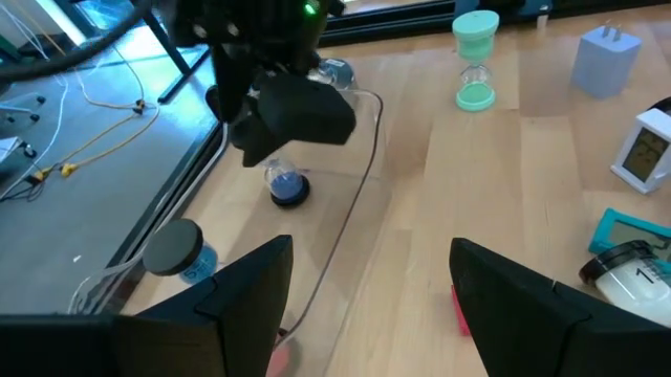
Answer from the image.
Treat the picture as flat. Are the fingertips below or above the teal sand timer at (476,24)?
below
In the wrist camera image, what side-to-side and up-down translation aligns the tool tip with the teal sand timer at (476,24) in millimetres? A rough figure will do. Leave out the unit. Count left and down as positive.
[-125, -98]
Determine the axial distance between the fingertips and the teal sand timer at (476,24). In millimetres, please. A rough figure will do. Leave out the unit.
273
